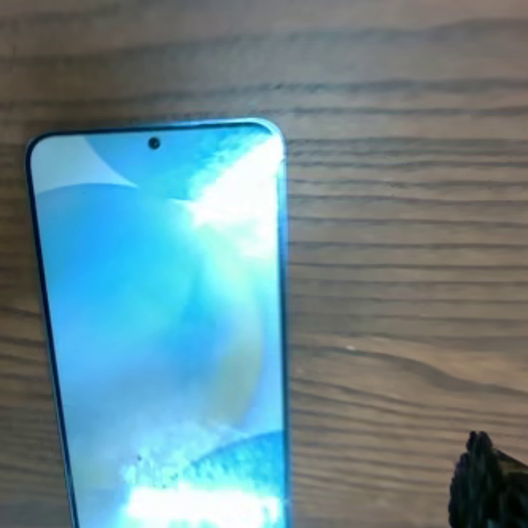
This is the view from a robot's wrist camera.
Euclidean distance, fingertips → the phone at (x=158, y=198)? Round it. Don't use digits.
nine centimetres

